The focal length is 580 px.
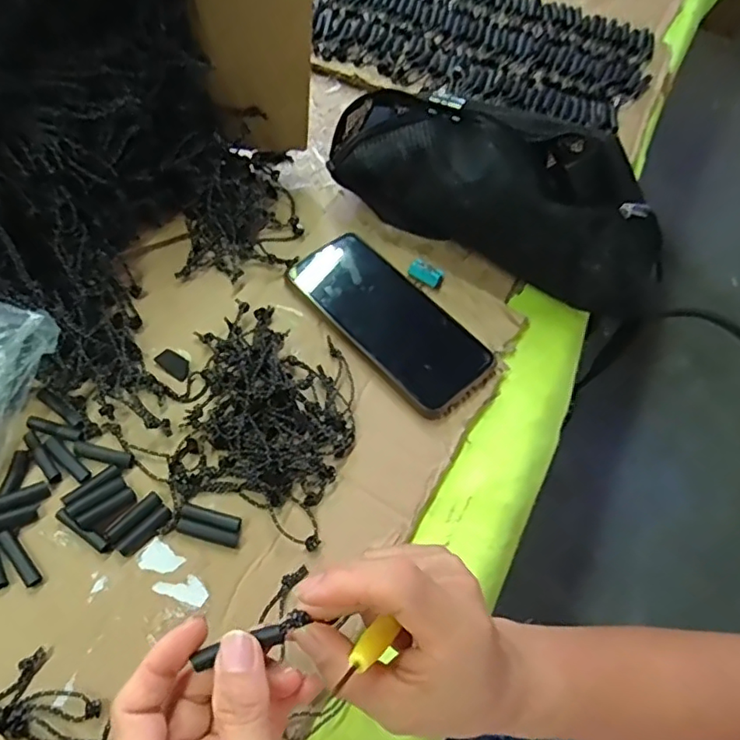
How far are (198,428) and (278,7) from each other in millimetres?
304

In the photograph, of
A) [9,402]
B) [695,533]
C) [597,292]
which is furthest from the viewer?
[695,533]

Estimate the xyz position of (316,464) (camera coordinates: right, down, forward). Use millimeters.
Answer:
(-35, 61, 364)

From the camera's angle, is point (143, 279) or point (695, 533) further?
point (695, 533)

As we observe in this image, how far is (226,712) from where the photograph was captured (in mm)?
190

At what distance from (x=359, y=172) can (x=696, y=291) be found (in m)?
1.54

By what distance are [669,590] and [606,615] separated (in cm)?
14.0

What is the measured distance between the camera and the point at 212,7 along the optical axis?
419mm

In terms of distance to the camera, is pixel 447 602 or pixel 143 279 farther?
pixel 143 279

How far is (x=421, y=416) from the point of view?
412 mm

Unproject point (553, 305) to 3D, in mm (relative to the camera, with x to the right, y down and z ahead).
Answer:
(146, -50, 492)

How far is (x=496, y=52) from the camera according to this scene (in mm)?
661

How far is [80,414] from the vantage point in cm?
35.4

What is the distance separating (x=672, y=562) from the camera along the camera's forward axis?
1.30 m

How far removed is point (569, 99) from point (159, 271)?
1.495ft

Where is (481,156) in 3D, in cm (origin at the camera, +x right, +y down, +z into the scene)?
(7.7, -15.2, 43.6)

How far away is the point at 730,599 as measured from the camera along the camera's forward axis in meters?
1.26

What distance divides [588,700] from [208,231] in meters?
0.40

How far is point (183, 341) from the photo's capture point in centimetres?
40.9

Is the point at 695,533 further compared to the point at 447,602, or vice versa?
the point at 695,533

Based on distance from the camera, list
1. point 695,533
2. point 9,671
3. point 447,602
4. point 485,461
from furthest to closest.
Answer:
point 695,533, point 485,461, point 9,671, point 447,602

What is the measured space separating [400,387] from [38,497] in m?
0.25

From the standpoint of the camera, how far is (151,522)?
33.1cm
